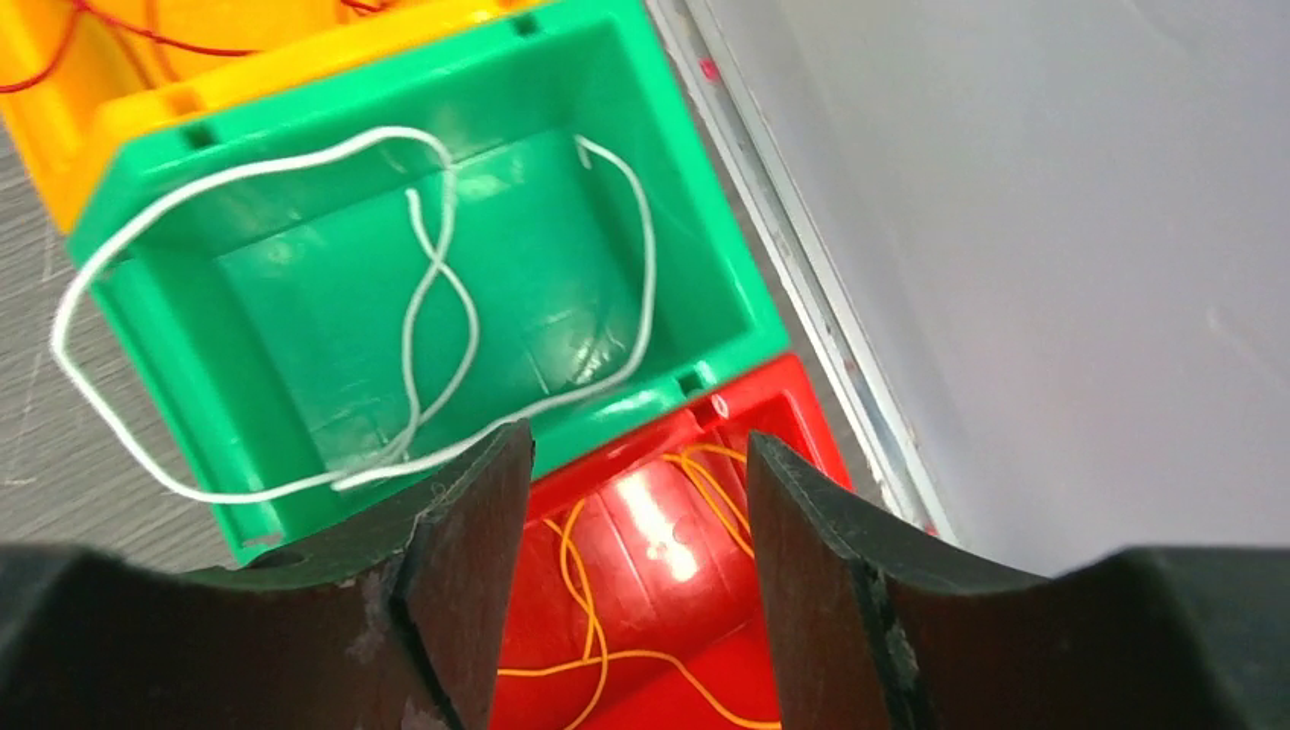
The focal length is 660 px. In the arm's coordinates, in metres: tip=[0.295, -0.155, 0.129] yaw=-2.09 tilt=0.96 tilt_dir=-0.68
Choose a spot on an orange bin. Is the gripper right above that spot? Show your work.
Orange bin: at (69, 114)
Where the gripper would land: (609, 434)
Gap right in the image ≈ -0.152 m
Gap up in the image ≈ 0.091 m
Image right, in the arm's axes = (cos(yaw), sin(yaw)) = (cos(-2.09), sin(-2.09)) = (-0.496, -0.868)
Image up, in the arm's axes = (-sin(yaw), cos(yaw)) = (0.868, -0.496)
Move = gap right × image right + gap up × image up = -0.152 × (-0.496, -0.868) + 0.091 × (0.868, -0.496) = (0.154, 0.087) m
New position = tip + move = (0.295, -0.155) + (0.154, 0.087) = (0.449, -0.068) m
Distance to move = √(0.154² + 0.087²) = 0.177 m
Lined up (within 0.02 m)? 0.177 ≥ 0.02, so no
